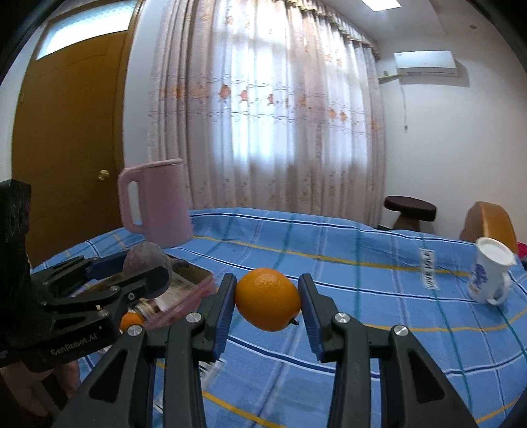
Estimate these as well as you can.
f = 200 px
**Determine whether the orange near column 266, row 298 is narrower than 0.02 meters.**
No

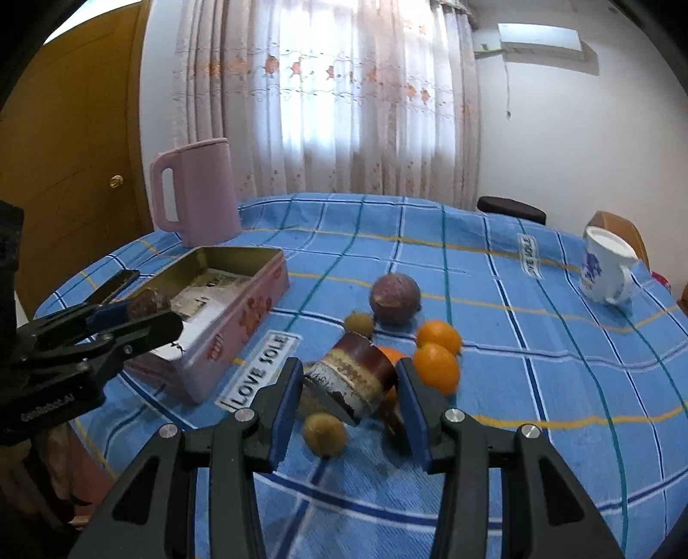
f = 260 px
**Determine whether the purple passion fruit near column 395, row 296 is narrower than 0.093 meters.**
Yes

